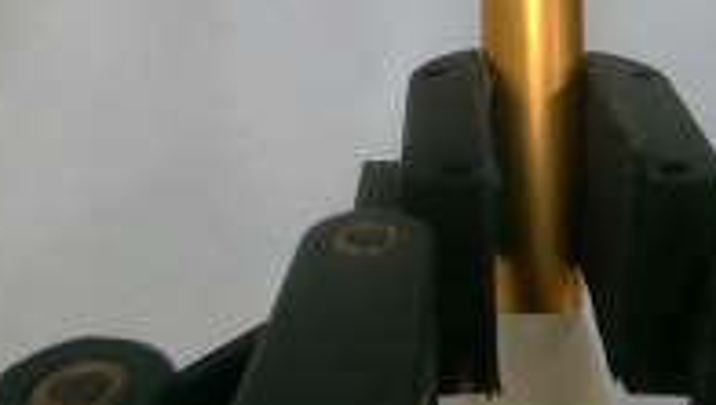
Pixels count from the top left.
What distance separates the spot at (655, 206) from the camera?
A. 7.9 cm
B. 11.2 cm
A

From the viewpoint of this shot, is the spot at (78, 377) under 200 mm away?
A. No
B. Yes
B

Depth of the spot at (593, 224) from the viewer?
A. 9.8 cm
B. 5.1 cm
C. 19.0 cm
A

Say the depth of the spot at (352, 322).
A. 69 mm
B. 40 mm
A

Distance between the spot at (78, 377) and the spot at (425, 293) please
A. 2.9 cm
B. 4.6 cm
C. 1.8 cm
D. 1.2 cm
A

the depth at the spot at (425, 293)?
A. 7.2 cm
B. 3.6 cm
A

